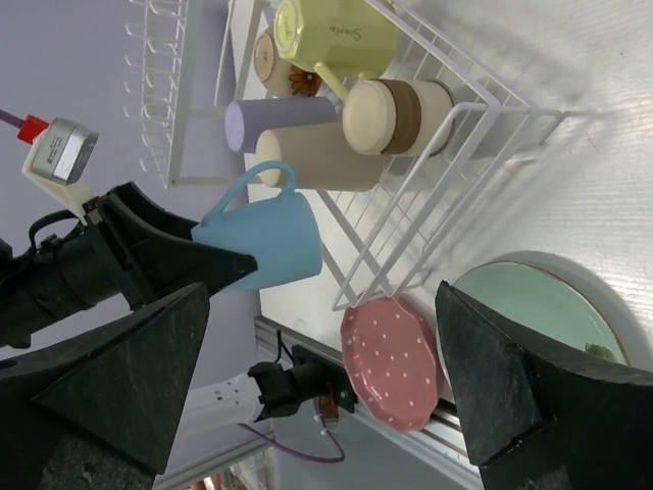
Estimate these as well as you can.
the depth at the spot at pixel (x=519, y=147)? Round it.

Close to 38cm.

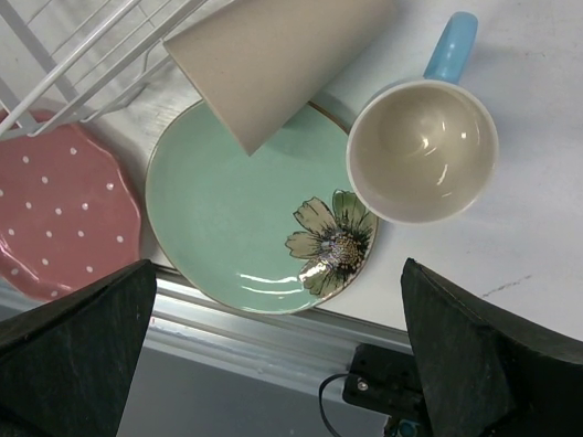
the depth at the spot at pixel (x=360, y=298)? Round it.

Close to 40cm.

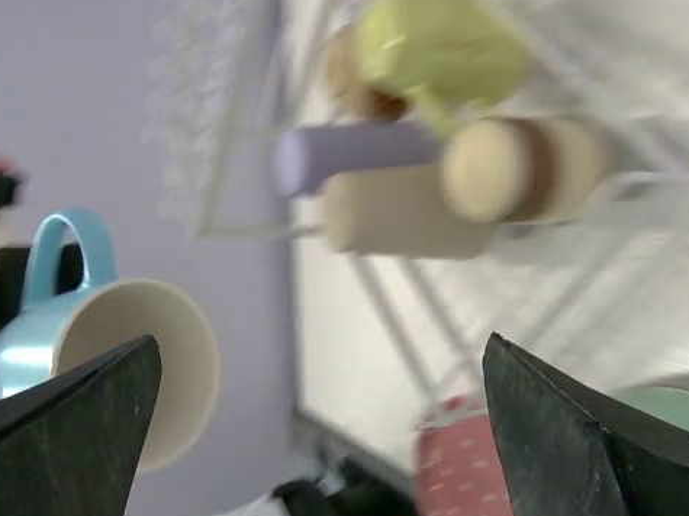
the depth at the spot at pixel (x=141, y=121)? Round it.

Close to 86cm.

